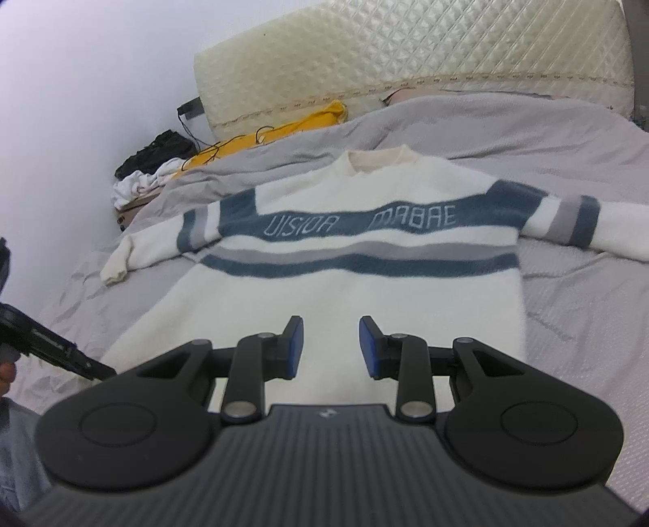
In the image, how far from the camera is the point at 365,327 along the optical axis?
0.116 meters

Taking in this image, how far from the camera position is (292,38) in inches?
32.33

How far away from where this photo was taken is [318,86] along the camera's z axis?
0.914 meters

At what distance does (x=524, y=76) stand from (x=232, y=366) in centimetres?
108.8

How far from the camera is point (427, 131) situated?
0.664 meters

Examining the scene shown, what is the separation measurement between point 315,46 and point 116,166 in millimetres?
1038

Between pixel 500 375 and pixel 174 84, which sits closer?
pixel 500 375

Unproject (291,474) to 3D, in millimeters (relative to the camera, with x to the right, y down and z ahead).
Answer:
(-7, 35, 38)

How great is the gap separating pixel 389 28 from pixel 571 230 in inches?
32.33

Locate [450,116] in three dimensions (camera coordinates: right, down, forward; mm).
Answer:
(289, -338, 642)

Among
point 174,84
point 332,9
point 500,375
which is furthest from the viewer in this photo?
point 174,84

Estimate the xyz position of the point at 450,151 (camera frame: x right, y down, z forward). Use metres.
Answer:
(0.275, -0.239, 0.636)

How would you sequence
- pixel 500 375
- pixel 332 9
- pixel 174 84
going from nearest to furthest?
1. pixel 500 375
2. pixel 332 9
3. pixel 174 84

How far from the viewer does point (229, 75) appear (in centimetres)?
93.9

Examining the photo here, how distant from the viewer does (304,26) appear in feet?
2.588

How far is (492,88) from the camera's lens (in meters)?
0.764

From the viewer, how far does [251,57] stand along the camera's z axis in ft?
2.908

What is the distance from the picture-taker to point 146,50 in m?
0.926

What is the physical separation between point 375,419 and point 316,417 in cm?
1.1

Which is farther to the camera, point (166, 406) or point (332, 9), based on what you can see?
point (332, 9)

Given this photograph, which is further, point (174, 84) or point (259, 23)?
point (174, 84)

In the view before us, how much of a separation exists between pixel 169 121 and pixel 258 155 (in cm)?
71.6

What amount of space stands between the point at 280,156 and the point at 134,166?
83.7 centimetres
